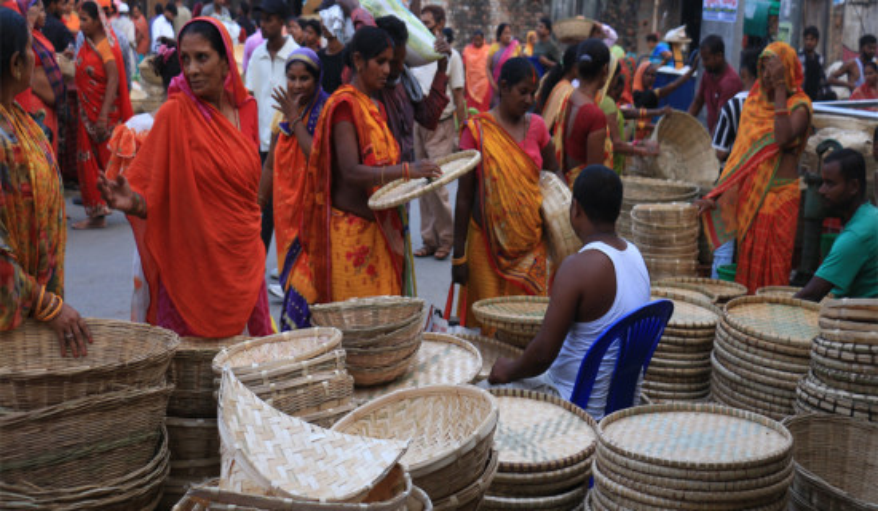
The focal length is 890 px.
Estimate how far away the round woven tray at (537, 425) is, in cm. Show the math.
Edge pixels: (494, 434), (596, 435)
Physical span ≈ 29.4 cm
Span in pixels = √((596 - 494)² + (435 - 434)²) = 102 px
Distance from the camera = focal length · physical span / span in pixels = 890 · 29.4 / 102 = 256.5 cm
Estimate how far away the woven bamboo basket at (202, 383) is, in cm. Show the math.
Edge pixels: (168, 415), (249, 338)
Physical span ≈ 31.0 cm
Span in pixels = √((249 - 168)² + (415 - 338)²) = 112 px
Distance from the camera = focal length · physical span / span in pixels = 890 · 31.0 / 112 = 246.3 cm
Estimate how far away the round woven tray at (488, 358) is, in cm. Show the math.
Edge pixels: (457, 334), (521, 352)
Physical span ≈ 26.9 cm
Span in pixels = √((521 - 457)² + (352 - 334)²) = 66 px
Distance from the camera = focal length · physical span / span in pixels = 890 · 26.9 / 66 = 362.7 cm
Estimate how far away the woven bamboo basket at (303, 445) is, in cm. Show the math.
Edge pixels: (218, 390), (398, 463)
Physical span ≈ 38.5 cm
Span in pixels = √((398 - 218)² + (463 - 390)²) = 194 px
Distance from the camera = focal length · physical span / span in pixels = 890 · 38.5 / 194 = 176.6 cm
